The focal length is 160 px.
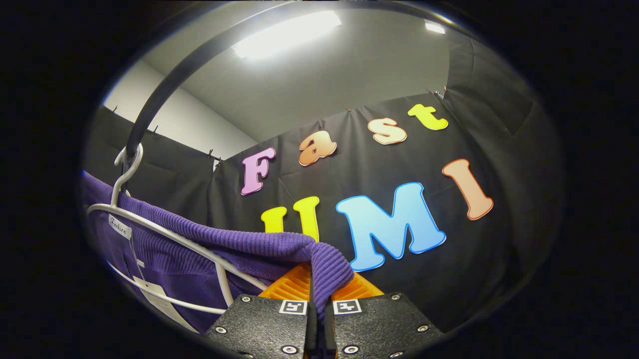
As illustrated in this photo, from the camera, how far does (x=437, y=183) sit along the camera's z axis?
0.476m

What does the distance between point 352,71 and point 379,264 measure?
2252 mm

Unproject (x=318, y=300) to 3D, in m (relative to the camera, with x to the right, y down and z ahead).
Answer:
(-0.001, 0.083, 0.074)

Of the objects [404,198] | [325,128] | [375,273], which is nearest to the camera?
[375,273]

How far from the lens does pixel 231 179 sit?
100.4 cm

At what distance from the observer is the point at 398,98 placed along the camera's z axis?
0.843 m

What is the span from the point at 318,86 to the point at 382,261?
2.229 m

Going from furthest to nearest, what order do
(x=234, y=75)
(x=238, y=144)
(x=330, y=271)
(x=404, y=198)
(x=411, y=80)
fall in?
(x=238, y=144) → (x=411, y=80) → (x=234, y=75) → (x=404, y=198) → (x=330, y=271)

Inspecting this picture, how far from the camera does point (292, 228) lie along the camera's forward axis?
623mm

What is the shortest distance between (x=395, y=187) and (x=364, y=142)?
0.322 metres

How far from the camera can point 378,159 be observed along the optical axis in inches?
25.41

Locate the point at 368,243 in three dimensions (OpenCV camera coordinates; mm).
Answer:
(146, 208, 446)

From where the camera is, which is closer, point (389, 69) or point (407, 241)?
point (407, 241)

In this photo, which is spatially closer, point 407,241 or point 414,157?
point 407,241

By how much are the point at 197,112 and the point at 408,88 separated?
3.119 metres

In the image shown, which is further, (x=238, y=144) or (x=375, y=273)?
(x=238, y=144)

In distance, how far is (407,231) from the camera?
0.423 metres

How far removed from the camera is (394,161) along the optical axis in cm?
60.7

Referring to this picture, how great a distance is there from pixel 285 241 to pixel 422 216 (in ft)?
1.554

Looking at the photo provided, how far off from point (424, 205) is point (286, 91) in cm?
214.5

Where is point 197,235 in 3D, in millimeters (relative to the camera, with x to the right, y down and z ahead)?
(-125, 60, 118)

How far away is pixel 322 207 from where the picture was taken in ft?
2.019

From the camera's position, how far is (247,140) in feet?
8.071
